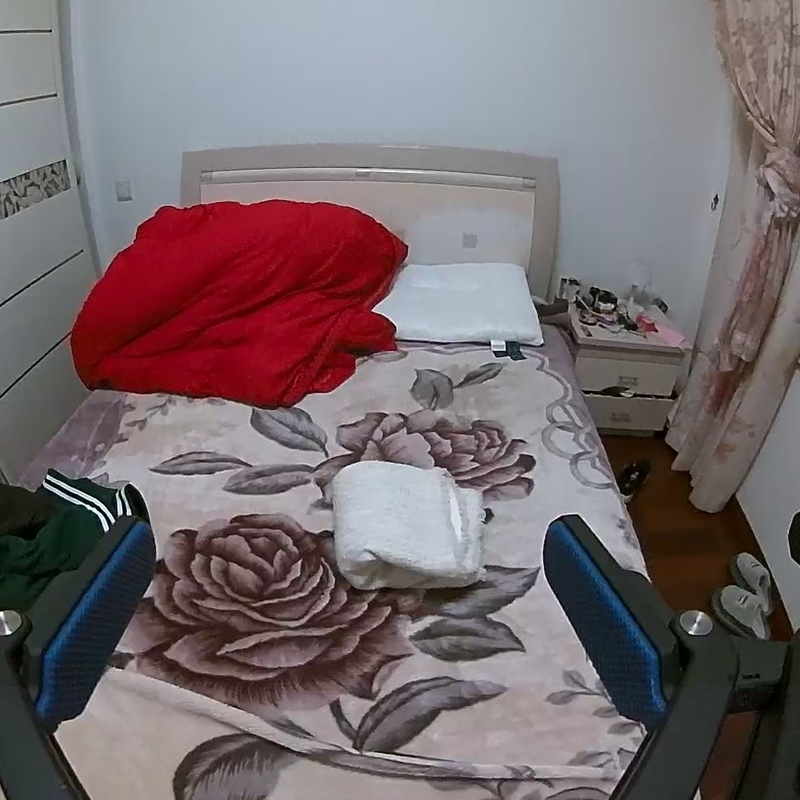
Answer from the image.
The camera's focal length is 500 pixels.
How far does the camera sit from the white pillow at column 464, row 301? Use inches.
61.0 in.

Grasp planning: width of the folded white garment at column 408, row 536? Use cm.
I'd estimate 28.2 cm.

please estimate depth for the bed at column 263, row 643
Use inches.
Somewhere near 27.5 in.

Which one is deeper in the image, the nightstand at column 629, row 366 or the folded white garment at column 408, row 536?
The nightstand, it's more distant.

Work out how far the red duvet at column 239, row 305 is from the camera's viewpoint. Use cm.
The red duvet at column 239, row 305 sits about 136.0 cm away.

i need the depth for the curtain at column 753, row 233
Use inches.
The depth is 54.8 in.

